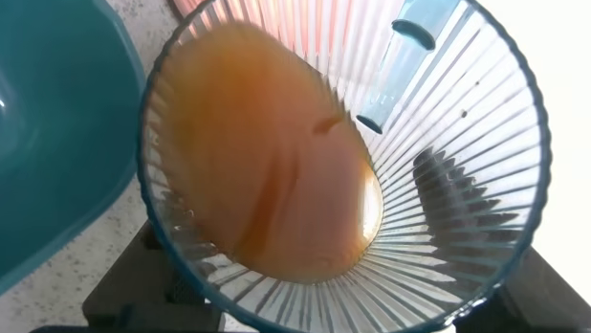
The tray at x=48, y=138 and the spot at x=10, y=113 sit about 0.021 meters from each other.
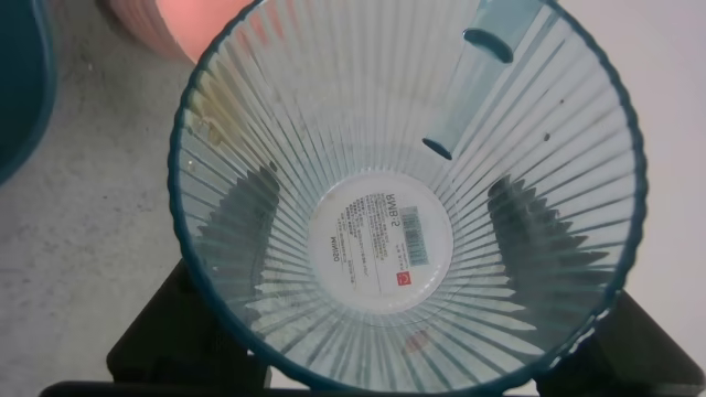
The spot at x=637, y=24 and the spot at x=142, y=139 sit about 0.612 meters from each other.
